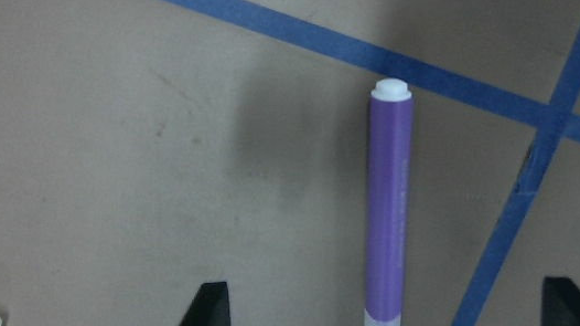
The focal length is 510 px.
**how about the purple pen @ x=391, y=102, up or down from the gripper axis in the gripper cam?
A) down B) up**
B) up

**How far left or right of the fingertips is the purple pen, in centimeters?**
0.6 cm right.

**Report the distance the purple pen lies ahead of the fingertips along the gripper's heading.
A) 4.3 cm B) 8.7 cm C) 2.1 cm D) 1.1 cm**
A) 4.3 cm

